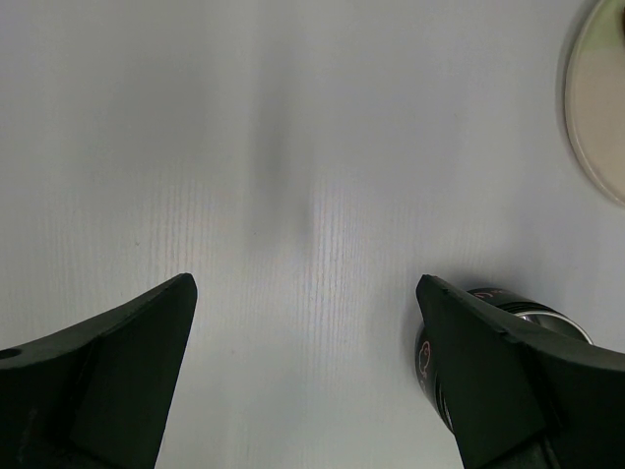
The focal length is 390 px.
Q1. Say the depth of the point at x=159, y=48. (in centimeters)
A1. Around 26.2 centimeters.

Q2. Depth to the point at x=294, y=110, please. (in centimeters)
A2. Roughly 28.0 centimeters from the viewpoint.

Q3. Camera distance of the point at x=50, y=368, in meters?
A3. About 0.067 meters from the camera.

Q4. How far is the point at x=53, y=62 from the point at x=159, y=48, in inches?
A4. Straight line: 2.7 inches.

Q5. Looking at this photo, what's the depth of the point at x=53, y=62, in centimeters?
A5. Approximately 25.5 centimeters.

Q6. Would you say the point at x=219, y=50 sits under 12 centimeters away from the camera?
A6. no

